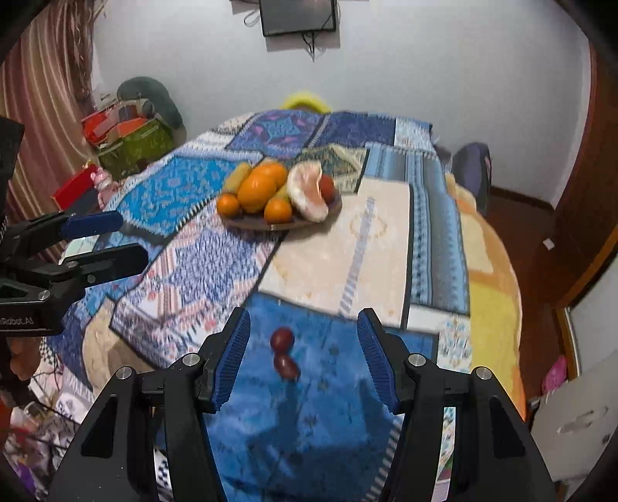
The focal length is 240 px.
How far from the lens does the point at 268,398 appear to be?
7.19 inches

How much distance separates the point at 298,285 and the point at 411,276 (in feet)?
0.44

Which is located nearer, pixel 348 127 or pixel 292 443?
pixel 292 443

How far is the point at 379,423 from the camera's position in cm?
16.4

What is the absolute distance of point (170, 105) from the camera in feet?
3.87

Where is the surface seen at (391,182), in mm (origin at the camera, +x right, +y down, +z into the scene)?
(163, -133, 399)

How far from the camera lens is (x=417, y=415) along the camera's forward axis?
48 mm

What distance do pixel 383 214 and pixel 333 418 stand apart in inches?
10.86

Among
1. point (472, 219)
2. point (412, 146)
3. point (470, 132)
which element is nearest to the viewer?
point (472, 219)

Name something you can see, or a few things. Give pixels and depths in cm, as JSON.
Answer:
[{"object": "brown wooden plate", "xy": [251, 225], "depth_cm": 29.3}]

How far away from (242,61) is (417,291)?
4.872ft

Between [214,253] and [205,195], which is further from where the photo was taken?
[205,195]

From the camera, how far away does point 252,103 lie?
4.016 feet

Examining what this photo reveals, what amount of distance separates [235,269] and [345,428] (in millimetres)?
217

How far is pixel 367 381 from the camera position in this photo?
191 millimetres

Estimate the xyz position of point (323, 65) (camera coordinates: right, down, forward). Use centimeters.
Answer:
(11.6, -103.8, 99.6)

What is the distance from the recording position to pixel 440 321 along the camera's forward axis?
218 mm

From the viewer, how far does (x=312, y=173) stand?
330mm
